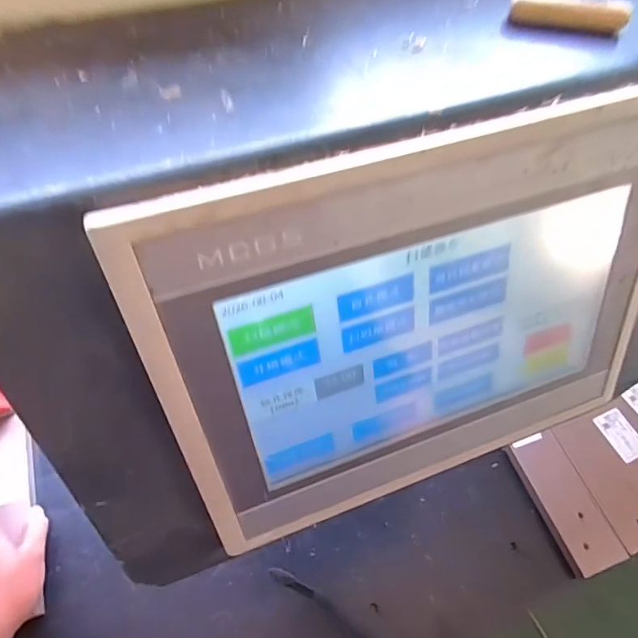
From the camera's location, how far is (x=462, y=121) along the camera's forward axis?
139 mm

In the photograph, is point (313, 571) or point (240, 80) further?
point (313, 571)

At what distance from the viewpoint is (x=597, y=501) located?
0.531m

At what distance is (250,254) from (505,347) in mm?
120

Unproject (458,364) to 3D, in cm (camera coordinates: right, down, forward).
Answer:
(5.8, 1.9, 19.0)

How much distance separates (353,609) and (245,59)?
0.526 m

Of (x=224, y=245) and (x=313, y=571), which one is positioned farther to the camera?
(x=313, y=571)

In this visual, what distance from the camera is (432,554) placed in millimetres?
507

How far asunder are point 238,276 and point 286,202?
2.5 cm

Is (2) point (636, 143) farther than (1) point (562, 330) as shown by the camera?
No

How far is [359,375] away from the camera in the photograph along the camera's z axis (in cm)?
17.3

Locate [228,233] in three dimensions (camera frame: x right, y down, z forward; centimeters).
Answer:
(-2.5, -2.3, 12.5)

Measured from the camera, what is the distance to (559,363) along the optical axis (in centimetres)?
20.8

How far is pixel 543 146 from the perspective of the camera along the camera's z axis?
0.146 m

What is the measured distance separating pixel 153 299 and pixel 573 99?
14.2 cm

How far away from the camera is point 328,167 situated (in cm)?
12.8

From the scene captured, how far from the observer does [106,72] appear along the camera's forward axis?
0.139m

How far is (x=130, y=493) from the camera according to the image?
165mm

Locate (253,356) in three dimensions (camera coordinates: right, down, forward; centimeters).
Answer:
(-2.2, 1.2, 15.2)

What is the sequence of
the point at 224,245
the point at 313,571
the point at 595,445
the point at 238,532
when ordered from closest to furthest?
the point at 224,245 < the point at 238,532 < the point at 313,571 < the point at 595,445

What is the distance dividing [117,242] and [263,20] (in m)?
0.097

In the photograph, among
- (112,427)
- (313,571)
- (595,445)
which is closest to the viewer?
(112,427)

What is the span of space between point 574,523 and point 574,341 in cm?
42.0
